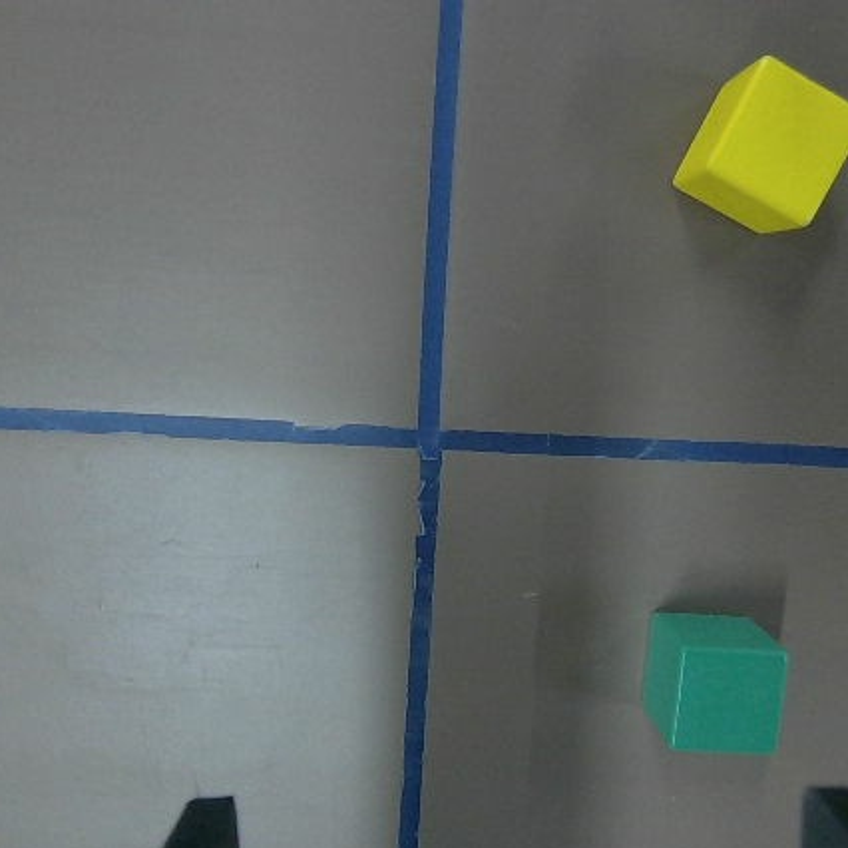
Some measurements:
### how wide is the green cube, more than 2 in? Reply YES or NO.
YES

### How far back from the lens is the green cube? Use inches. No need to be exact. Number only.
16

